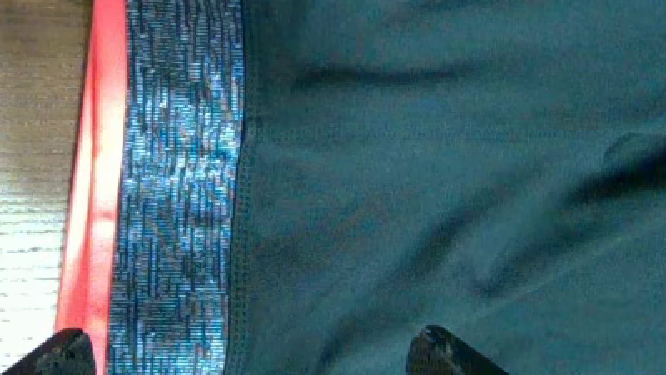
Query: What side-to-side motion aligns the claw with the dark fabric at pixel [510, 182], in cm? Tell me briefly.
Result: 10.4 cm to the right, roughly.
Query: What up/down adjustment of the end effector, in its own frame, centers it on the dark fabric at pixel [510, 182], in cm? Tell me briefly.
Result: Move 3.0 cm down.
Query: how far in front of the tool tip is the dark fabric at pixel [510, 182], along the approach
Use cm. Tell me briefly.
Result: 12.2 cm forward.
